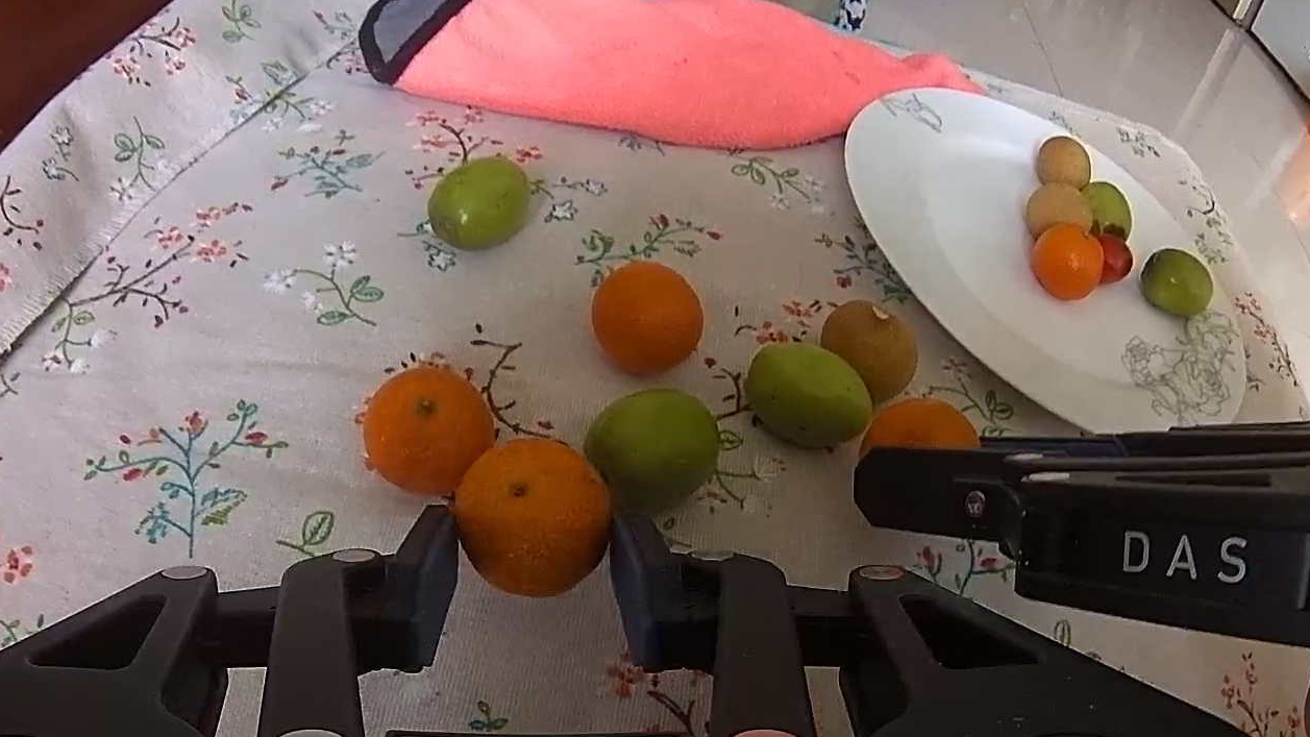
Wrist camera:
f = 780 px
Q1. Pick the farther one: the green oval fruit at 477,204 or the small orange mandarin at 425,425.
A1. My answer is the green oval fruit.

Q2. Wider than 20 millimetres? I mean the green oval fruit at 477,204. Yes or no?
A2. Yes

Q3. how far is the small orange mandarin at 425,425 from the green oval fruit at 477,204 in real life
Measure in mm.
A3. approx 85 millimetres

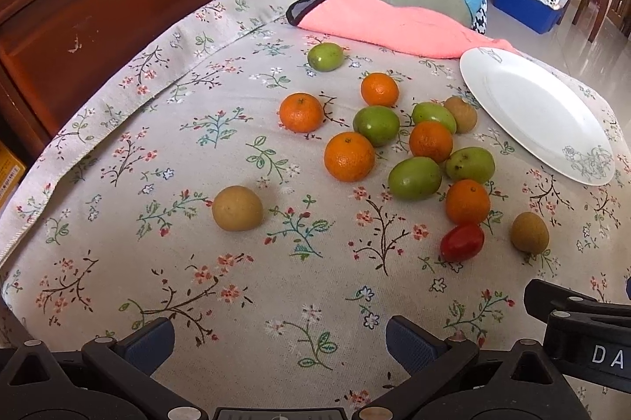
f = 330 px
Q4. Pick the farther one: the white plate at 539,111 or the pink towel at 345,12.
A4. My answer is the pink towel.

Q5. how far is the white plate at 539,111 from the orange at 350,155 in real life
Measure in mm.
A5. approx 255 millimetres

